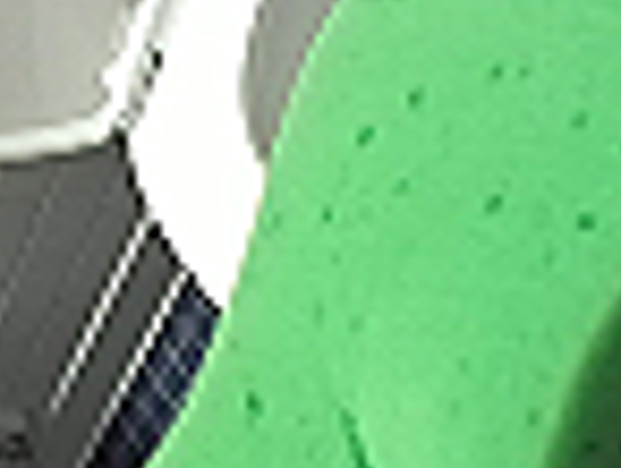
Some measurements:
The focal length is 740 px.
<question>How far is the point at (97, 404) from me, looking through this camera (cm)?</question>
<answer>About 117.9 cm</answer>
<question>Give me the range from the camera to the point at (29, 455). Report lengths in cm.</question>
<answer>About 109.8 cm</answer>
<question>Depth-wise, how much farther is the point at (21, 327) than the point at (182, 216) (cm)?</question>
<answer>About 51.2 cm</answer>
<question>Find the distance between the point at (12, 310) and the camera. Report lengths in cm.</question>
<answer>About 97.8 cm</answer>
